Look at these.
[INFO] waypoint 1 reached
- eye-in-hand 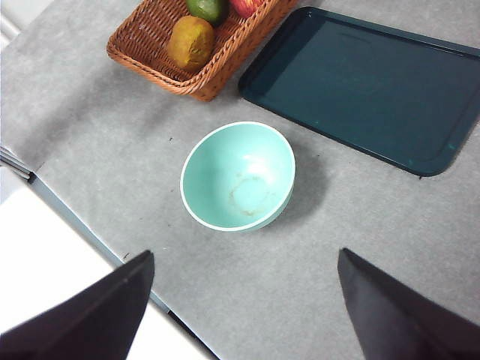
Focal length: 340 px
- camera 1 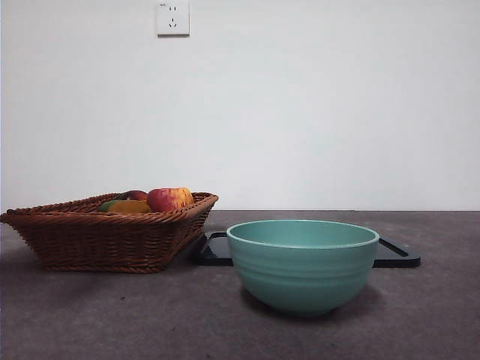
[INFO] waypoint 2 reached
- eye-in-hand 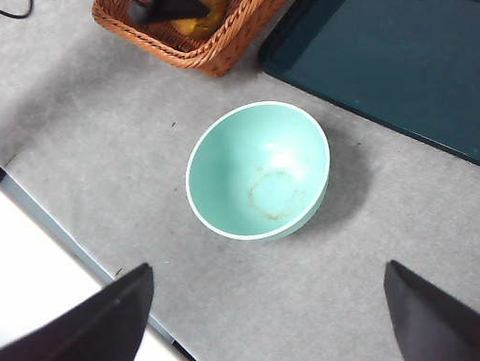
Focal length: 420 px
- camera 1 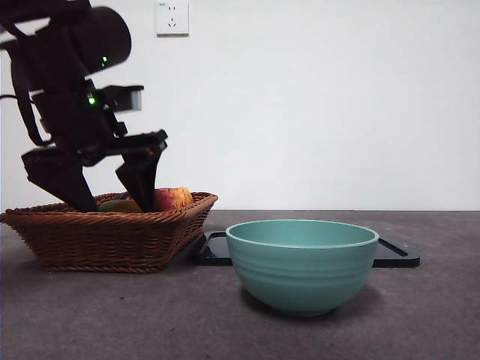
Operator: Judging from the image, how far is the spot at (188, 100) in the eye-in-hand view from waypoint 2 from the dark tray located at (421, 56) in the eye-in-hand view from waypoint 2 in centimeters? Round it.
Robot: 24 cm
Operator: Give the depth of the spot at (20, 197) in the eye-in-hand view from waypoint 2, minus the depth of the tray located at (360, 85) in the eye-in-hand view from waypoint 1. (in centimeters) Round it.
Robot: 10 cm
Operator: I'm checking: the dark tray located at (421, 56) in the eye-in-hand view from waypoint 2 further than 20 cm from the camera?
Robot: yes
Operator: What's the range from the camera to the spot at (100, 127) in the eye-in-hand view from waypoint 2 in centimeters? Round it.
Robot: 49 cm
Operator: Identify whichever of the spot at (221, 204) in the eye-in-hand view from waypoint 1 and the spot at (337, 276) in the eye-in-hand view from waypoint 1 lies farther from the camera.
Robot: the spot at (221, 204) in the eye-in-hand view from waypoint 1
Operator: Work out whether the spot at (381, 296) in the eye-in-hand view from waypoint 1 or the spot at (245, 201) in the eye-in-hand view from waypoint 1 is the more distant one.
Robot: the spot at (245, 201) in the eye-in-hand view from waypoint 1
